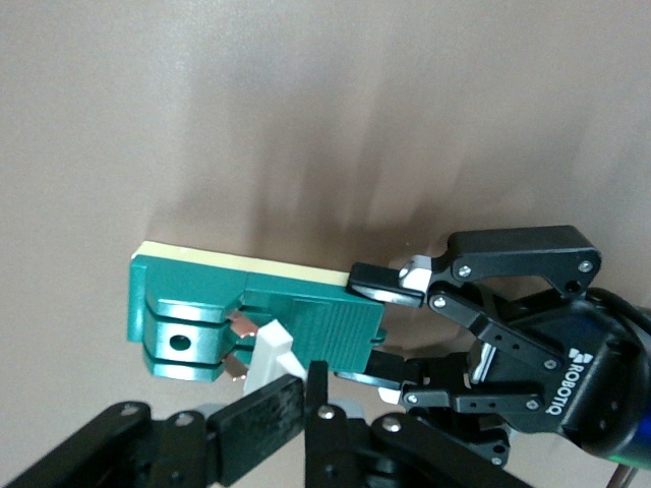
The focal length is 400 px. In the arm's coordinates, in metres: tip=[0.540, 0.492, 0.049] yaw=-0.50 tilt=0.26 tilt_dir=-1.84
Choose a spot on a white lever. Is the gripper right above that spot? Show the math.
White lever: at (273, 354)
Where the gripper would land: (301, 349)
Gap right in the picture ≈ -0.009 m
Gap up in the picture ≈ 0.023 m
Picture right, in the arm's axes = (cos(yaw), sin(yaw)) = (cos(-0.50), sin(-0.50)) = (0.878, -0.479)
Picture up, in the arm's axes = (-sin(yaw), cos(yaw)) = (0.479, 0.878)
Move = gap right × picture right + gap up × picture up = -0.009 × (0.878, -0.479) + 0.023 × (0.479, 0.878) = (0.003, 0.025) m
Target = tip + move = (0.540, 0.492) + (0.003, 0.025) = (0.543, 0.517) m
Distance to move = √(0.003² + 0.025²) = 0.025 m
Lined up (within 0.02 m)? 0.025 ≥ 0.02, so no
